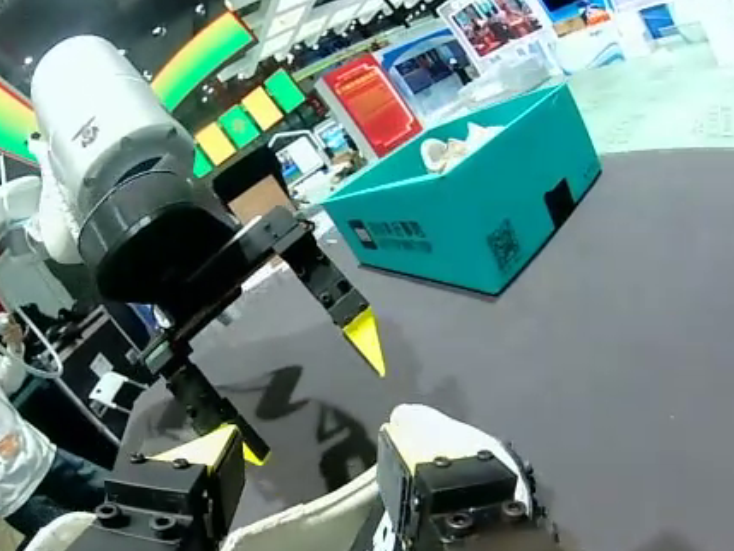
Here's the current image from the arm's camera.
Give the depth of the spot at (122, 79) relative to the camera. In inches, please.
7.5 in
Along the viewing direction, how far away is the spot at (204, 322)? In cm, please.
21.1 cm
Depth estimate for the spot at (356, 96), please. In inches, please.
238.9 in
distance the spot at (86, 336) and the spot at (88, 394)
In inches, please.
17.0 in
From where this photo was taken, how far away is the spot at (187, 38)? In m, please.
4.757 m
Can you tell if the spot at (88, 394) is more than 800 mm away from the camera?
yep
